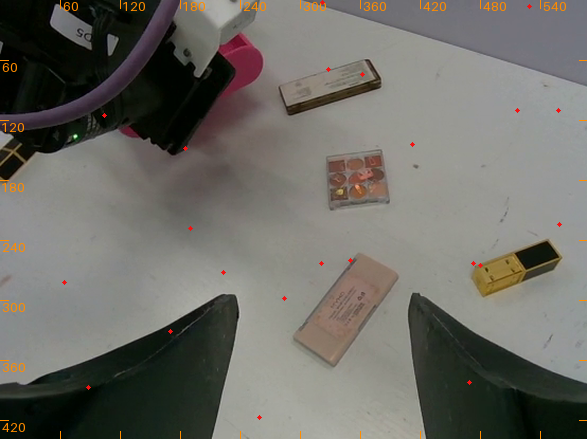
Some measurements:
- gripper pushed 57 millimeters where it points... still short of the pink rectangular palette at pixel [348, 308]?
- yes
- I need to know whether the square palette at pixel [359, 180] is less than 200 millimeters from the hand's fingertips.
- no
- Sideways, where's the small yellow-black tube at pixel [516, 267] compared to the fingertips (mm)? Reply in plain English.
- For the small yellow-black tube at pixel [516, 267]: 162 millimeters to the right.
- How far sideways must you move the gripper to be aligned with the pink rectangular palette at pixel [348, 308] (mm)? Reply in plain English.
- About 13 millimeters to the right.
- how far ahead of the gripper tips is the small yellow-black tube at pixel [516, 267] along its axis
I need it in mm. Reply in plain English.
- Still 146 millimeters.
